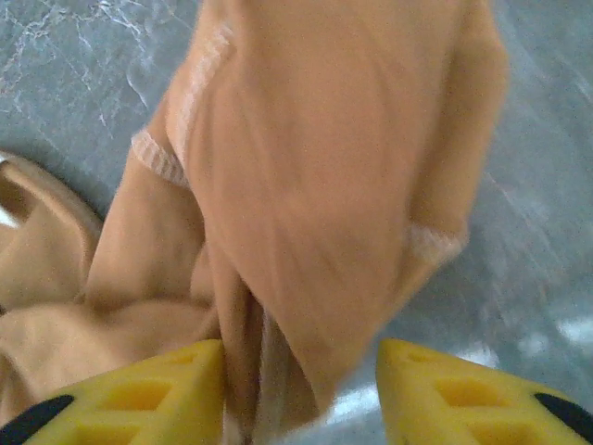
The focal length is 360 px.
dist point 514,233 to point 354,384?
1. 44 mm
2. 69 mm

2

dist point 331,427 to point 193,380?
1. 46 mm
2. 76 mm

2

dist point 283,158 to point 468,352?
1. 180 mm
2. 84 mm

2

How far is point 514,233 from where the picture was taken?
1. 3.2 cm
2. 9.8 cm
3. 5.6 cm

2

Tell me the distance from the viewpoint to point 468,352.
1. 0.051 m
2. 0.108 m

2

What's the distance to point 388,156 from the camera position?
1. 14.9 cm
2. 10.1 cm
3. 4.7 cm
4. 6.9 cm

4

